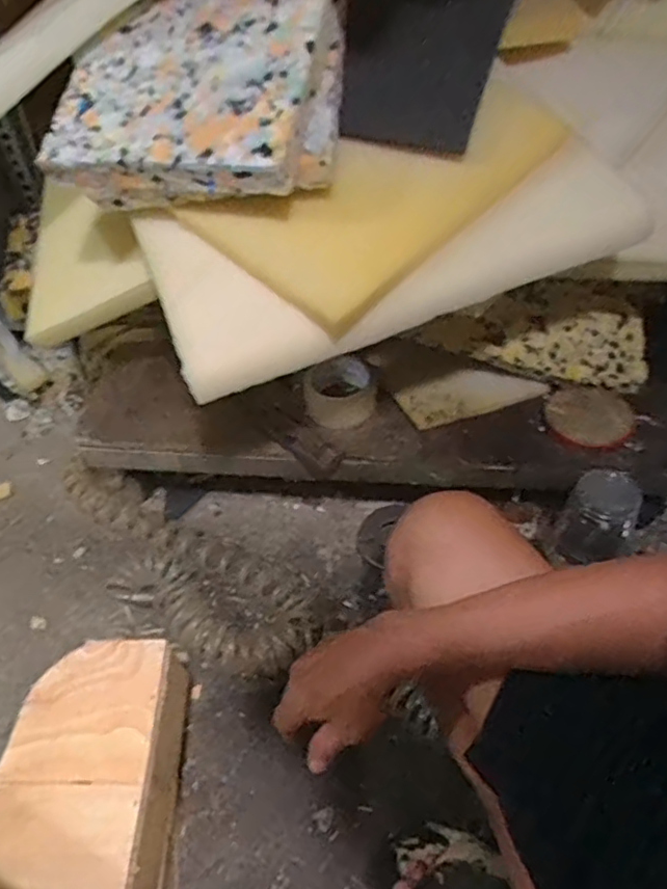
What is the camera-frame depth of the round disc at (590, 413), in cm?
78.8
